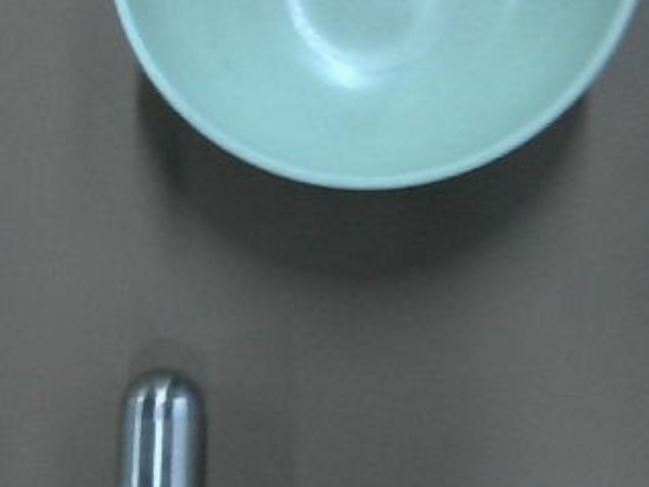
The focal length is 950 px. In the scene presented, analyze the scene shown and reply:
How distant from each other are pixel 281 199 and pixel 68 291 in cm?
7.1

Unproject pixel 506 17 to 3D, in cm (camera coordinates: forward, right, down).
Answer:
(26.4, 5.1, -6.4)

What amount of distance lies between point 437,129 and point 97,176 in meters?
0.107

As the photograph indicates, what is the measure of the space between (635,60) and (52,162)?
179 mm

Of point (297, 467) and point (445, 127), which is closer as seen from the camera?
point (445, 127)

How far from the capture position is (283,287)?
0.285 meters

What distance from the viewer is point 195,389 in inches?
10.88

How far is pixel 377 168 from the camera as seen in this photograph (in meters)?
0.236

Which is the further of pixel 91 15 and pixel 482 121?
pixel 91 15

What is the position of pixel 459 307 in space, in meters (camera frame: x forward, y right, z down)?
(0.281, 0.039, 0.018)

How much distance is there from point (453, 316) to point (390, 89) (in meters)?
0.069

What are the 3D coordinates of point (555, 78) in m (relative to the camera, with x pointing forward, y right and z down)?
(0.234, 0.057, -0.041)

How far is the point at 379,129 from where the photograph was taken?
0.264 m

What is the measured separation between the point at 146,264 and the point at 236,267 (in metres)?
0.028

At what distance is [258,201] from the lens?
0.286 m

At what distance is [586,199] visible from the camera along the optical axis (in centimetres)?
27.8

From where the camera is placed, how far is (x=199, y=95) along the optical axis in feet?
0.782

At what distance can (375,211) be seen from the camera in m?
0.283

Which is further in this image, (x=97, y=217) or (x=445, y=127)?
(x=97, y=217)

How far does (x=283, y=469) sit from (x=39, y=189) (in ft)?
0.369

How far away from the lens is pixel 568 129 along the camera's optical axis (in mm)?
279
